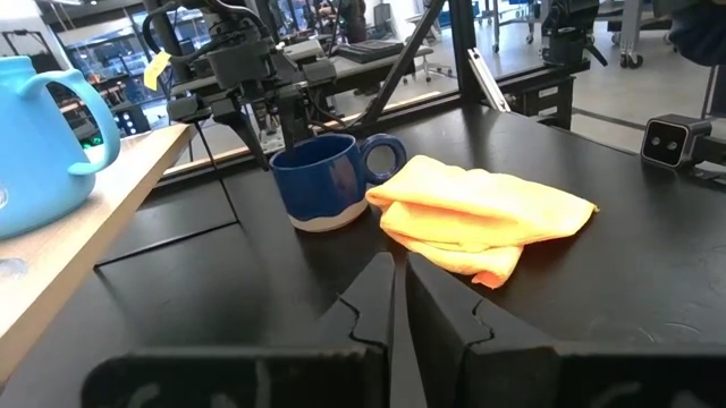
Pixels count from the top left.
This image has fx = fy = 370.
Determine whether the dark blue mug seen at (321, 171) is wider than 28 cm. No
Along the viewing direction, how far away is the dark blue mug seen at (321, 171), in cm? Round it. 39 cm
